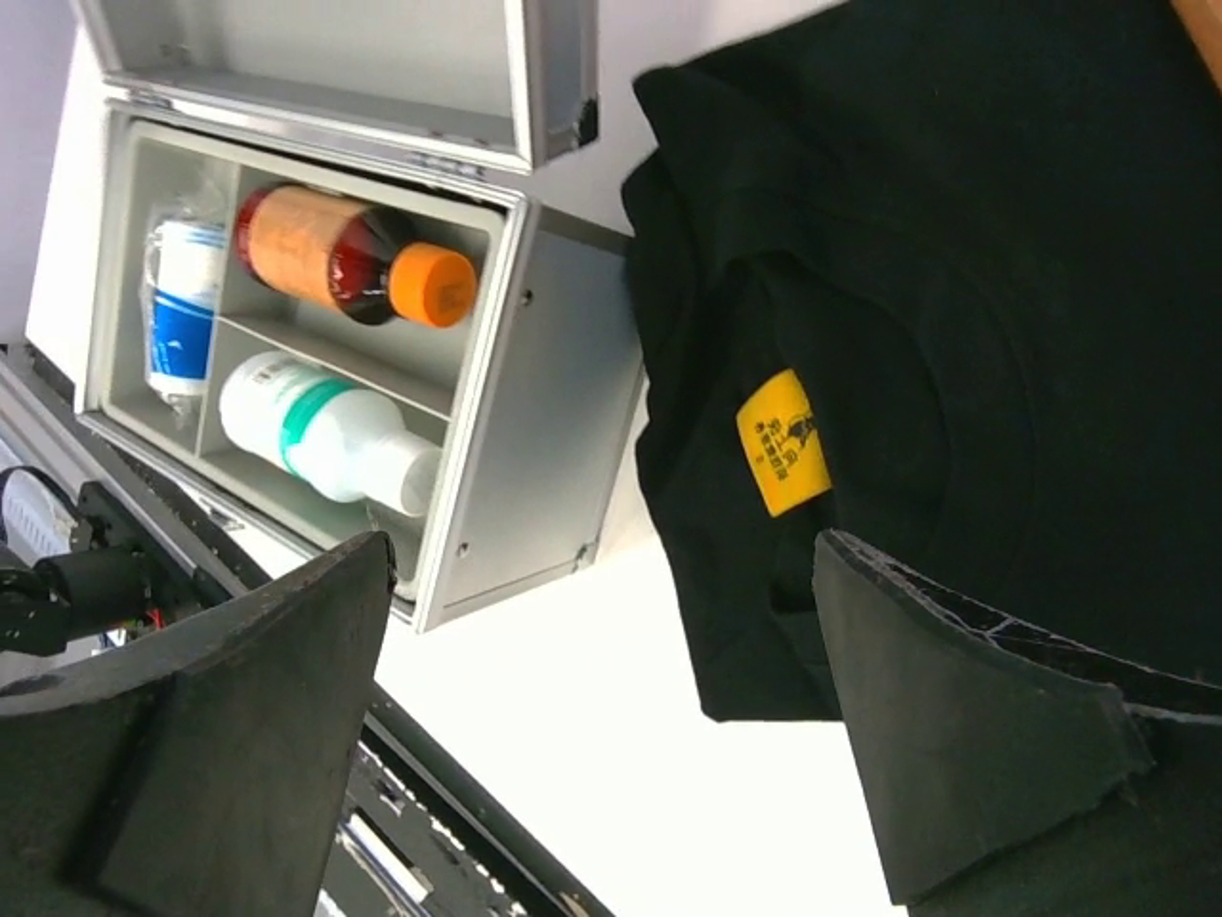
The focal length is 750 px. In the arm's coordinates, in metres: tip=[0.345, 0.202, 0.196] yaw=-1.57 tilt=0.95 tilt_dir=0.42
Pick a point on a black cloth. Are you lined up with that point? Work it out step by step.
Black cloth: at (940, 209)
Going straight down, the gripper lands at: (790, 492)
Error right in the picture: about 0.046 m
Error up in the picture: about 0.097 m
Picture right, in the arm's axes = (cos(yaw), sin(yaw)) = (cos(-1.57), sin(-1.57)) = (0.001, -1.000)
Picture up, in the arm's axes = (-sin(yaw), cos(yaw)) = (1.000, 0.001)
Move = error right * picture right + error up * picture up = 0.046 * (0.001, -1.000) + 0.097 * (1.000, 0.001) = (0.097, -0.046) m
Target = tip + move = (0.345, 0.202) + (0.097, -0.046) = (0.442, 0.156) m
Distance to move = sqrt(0.097^2 + (-0.046)^2) = 0.107 m
Lined up (within 0.02 m)? 0.107 >= 0.02, so no
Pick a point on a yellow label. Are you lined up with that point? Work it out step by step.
Yellow label: at (778, 434)
Going straight down, the gripper lands at: (790, 492)
Error right in the picture: about -0.006 m
Error up in the picture: about 0.021 m
Picture right, in the arm's axes = (cos(yaw), sin(yaw)) = (cos(-1.57), sin(-1.57)) = (0.001, -1.000)
Picture up, in the arm's axes = (-sin(yaw), cos(yaw)) = (1.000, 0.001)
Move = error right * picture right + error up * picture up = -0.006 * (0.001, -1.000) + 0.021 * (1.000, 0.001) = (0.021, 0.006) m
Target = tip + move = (0.345, 0.202) + (0.021, 0.006) = (0.366, 0.208) m
Distance to move = sqrt(0.021^2 + 0.006^2) = 0.022 m
Lined up (within 0.02 m)? 0.022 >= 0.02, so no
